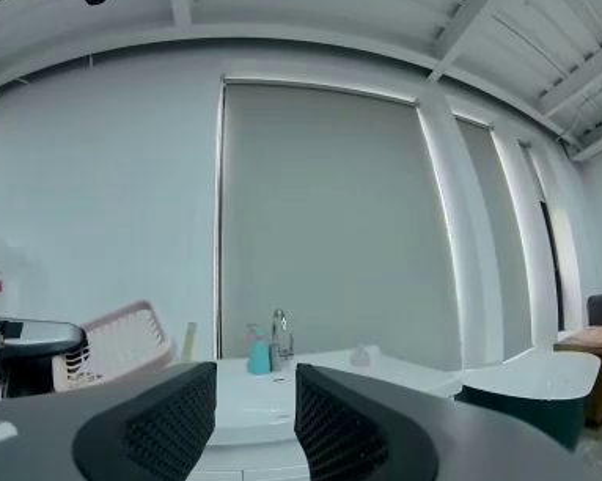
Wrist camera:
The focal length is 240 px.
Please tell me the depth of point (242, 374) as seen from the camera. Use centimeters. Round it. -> 80 centimeters.
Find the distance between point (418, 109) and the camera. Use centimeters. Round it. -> 175 centimeters.
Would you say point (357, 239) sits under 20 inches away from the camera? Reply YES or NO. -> NO.
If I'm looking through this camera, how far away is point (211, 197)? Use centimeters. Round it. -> 108 centimeters.
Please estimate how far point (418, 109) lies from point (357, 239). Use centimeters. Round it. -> 129 centimeters.
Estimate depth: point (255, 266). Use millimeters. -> 1158 millimeters.
